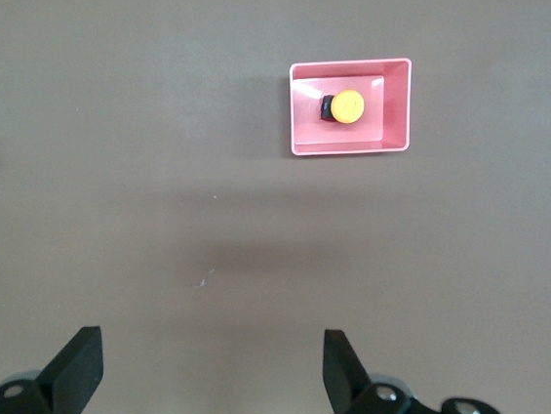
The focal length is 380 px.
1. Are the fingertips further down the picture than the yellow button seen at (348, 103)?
Yes.
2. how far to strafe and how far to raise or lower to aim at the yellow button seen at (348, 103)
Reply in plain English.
Just 14.0 centimeters to the right and 14.2 centimeters up.
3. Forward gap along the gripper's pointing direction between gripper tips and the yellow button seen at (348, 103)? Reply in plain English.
That'd be 29.8 centimeters.
